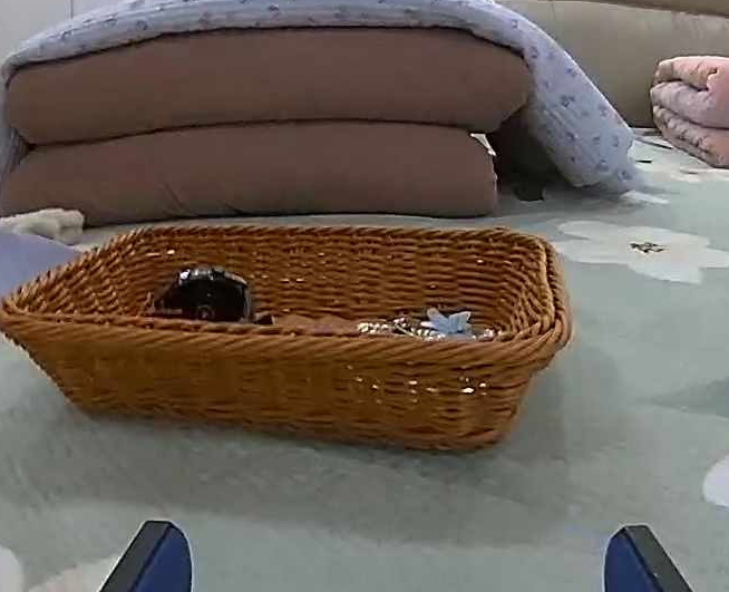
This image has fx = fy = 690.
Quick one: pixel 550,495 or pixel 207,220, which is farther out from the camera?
pixel 207,220
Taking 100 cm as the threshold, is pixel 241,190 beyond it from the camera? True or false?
False.
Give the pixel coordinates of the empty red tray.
No empty red tray in view.
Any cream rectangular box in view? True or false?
False.
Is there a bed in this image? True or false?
True.
